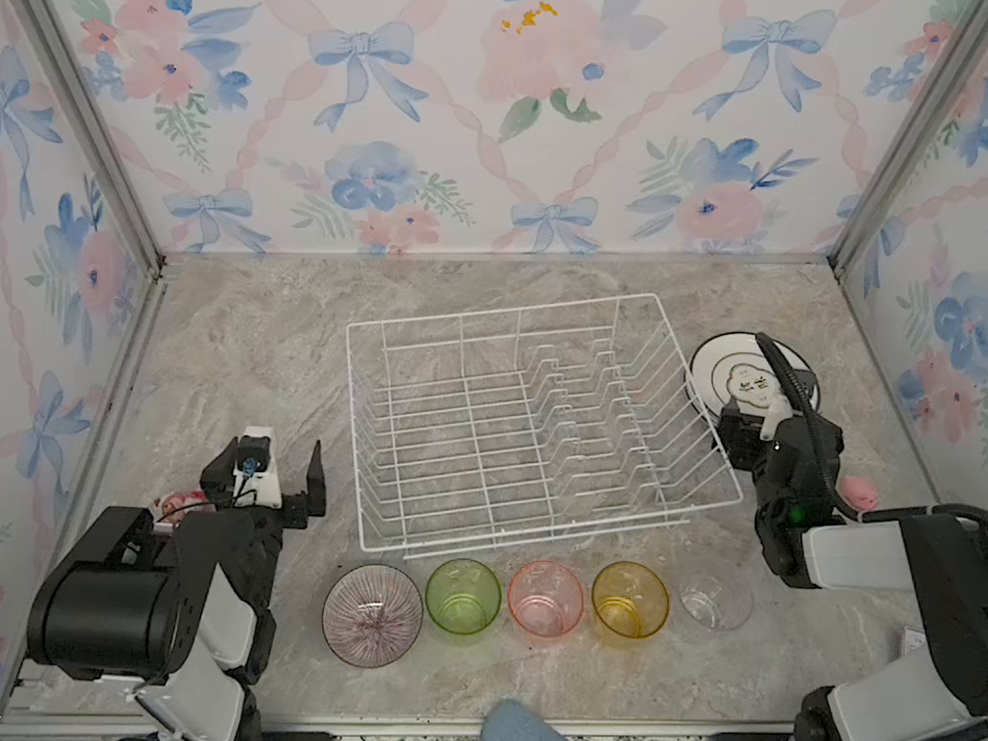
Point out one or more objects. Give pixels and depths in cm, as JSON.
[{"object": "clear glass cup", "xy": [709, 602], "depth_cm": 86.6}, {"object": "yellow plastic cup", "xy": [630, 600], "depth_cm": 85.8}, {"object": "green plastic cup", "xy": [464, 595], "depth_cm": 86.3}, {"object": "pink plastic cup", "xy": [546, 599], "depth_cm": 86.3}]
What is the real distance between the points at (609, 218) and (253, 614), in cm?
83.0
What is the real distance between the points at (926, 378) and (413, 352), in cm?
75.8
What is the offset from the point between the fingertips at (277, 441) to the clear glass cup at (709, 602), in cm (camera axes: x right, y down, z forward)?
52.3, 18.9, -2.2
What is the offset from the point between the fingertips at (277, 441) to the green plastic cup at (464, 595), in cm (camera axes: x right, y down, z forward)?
22.9, 18.0, -2.5
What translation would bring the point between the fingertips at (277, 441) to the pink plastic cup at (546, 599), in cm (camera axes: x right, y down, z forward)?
32.7, 18.5, -2.5
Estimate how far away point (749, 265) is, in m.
1.227
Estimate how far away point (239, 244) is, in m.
1.246
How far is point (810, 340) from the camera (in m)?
1.126
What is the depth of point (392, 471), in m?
0.958
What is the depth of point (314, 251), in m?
1.254
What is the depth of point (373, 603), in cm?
85.1
